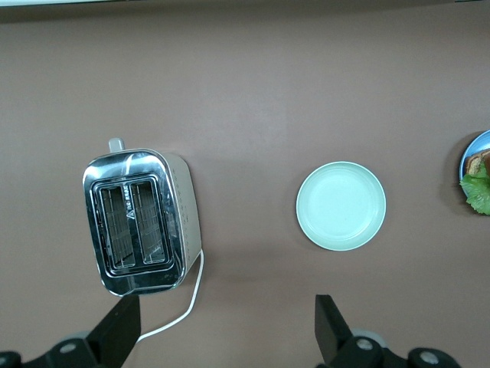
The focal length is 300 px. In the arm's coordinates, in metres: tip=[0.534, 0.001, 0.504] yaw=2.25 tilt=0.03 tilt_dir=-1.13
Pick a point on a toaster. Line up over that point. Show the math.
Toaster: pixel (140, 198)
Where the gripper would land: (249, 196)
Error right in the picture ≈ -0.191 m
Error up in the picture ≈ 0.017 m
Picture right, in the arm's axes = (cos(yaw), sin(yaw)) = (cos(2.25), sin(2.25)) = (-0.628, 0.778)
Picture up, in the arm's axes = (-sin(yaw), cos(yaw)) = (-0.778, -0.628)
Move = error right * picture right + error up * picture up = -0.191 * (-0.628, 0.778) + 0.017 * (-0.778, -0.628) = (0.107, -0.159) m
New position = tip + move = (0.534, 0.001) + (0.107, -0.159) = (0.641, -0.158) m
Length of the move = sqrt(0.107^2 + (-0.159)^2) = 0.192 m
Lined up to begin with (within 0.02 m)? 0.192 >= 0.02, so no
